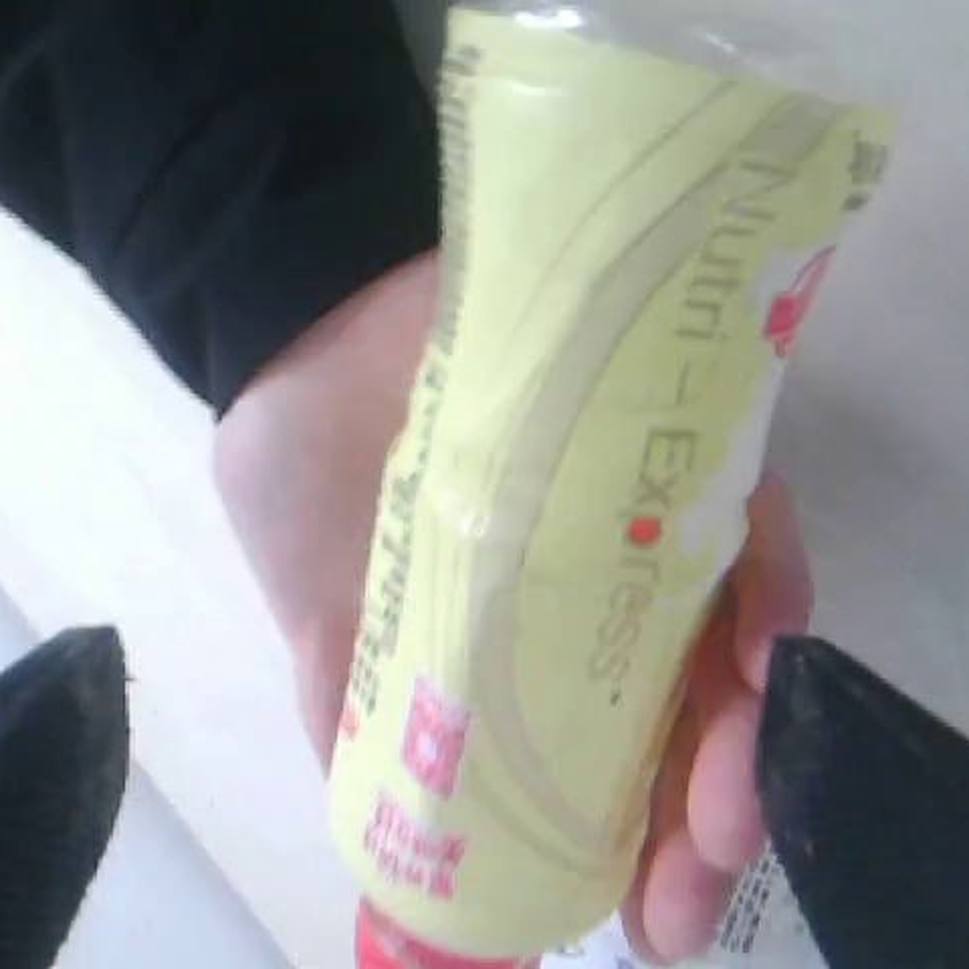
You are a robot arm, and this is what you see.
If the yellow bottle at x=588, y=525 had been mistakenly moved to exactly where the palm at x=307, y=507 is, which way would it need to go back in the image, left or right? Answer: right
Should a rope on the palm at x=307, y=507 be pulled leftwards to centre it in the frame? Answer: no
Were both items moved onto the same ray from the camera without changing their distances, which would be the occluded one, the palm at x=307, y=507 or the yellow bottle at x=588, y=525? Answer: the palm
